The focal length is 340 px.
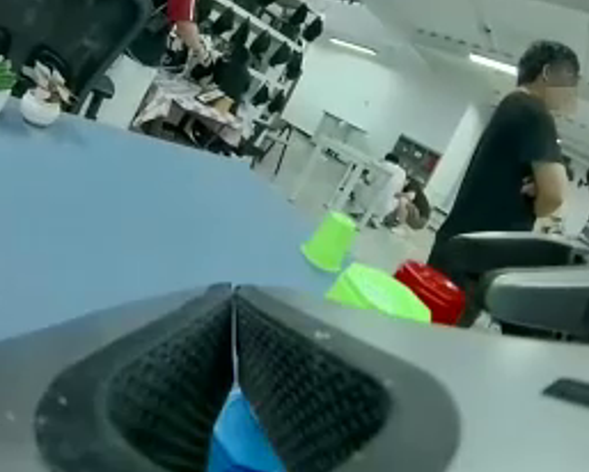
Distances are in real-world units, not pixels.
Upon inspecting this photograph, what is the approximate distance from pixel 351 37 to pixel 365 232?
9.390ft

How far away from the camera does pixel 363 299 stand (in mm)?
159

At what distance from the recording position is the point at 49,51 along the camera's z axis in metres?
0.616

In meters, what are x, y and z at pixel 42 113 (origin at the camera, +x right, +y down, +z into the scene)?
(-0.370, -0.159, 0.403)

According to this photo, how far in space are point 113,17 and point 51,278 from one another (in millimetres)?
680

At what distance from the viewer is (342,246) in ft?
1.919

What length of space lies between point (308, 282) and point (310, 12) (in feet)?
10.226

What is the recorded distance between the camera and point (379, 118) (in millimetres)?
4977

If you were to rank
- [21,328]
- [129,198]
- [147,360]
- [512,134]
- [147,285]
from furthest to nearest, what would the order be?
[512,134]
[129,198]
[147,285]
[21,328]
[147,360]

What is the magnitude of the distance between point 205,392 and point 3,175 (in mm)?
364

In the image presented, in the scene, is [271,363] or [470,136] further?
[470,136]

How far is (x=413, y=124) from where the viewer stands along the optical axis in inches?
193.44

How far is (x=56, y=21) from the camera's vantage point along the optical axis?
22.15 inches

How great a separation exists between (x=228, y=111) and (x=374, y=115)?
3336 mm

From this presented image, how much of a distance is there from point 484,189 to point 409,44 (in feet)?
13.981

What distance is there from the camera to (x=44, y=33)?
57.3cm

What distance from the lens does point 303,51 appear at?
120.50 inches

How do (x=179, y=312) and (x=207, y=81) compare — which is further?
(x=207, y=81)

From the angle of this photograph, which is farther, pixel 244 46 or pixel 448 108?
pixel 448 108

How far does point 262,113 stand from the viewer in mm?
3189

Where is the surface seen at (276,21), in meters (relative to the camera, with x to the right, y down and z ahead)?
(-0.112, -1.941, 2.768)

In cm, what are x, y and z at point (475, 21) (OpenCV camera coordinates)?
(225.2, -230.2, 340.4)

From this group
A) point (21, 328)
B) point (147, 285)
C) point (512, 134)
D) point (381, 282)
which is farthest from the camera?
point (512, 134)
